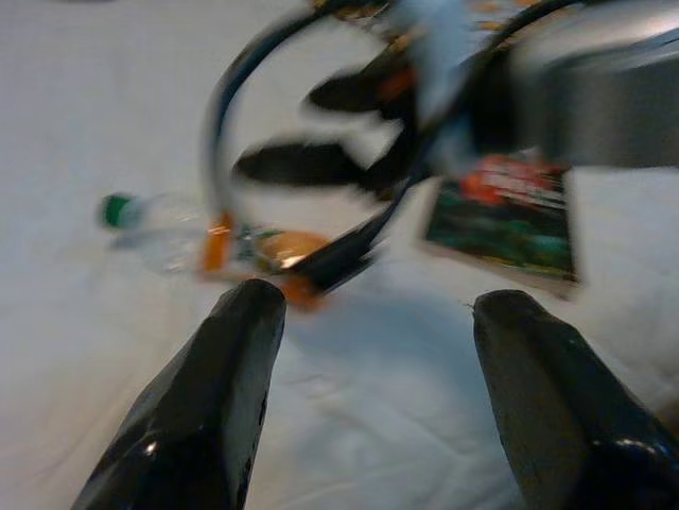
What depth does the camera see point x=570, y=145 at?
About 16.6 cm.

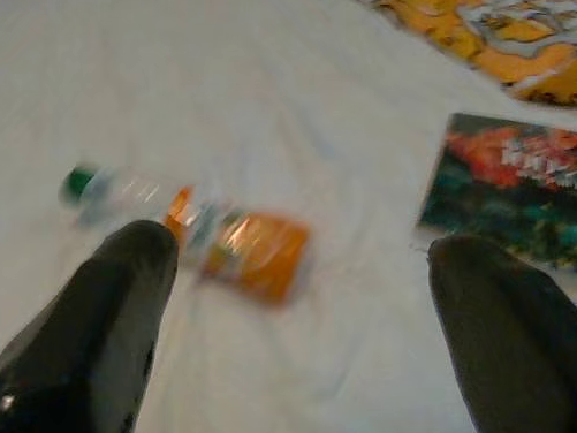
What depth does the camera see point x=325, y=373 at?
About 27.9 cm.

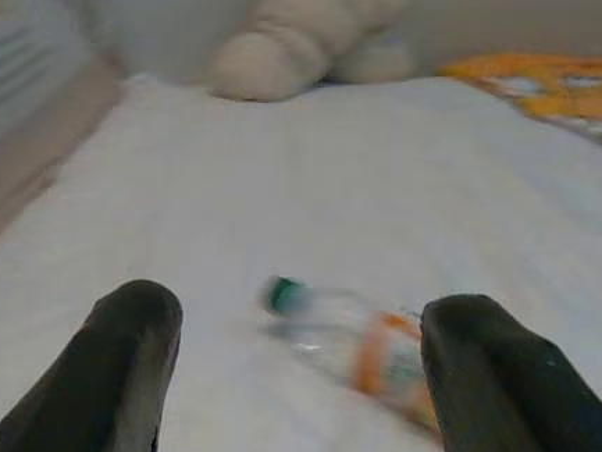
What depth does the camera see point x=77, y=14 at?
About 102.7 cm.

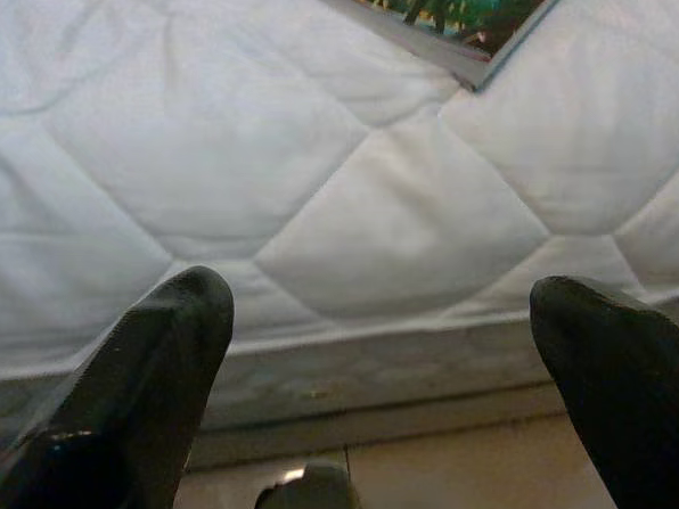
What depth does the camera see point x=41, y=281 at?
About 21.7 cm.

